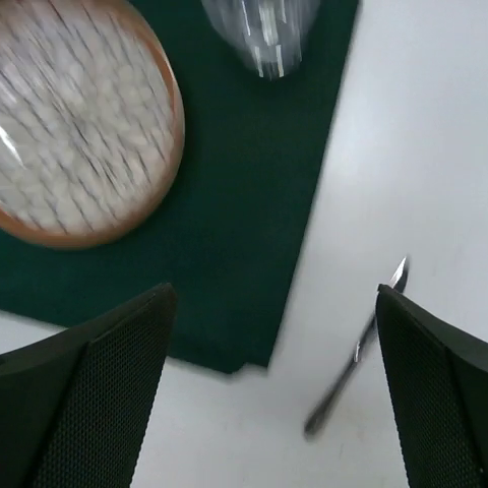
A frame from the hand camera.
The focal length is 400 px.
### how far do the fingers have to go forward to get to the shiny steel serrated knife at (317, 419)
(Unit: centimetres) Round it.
3 cm

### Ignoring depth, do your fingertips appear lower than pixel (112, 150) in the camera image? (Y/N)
Y

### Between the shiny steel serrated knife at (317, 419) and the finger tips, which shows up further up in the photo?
the finger tips

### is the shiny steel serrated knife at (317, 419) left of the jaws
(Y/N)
N

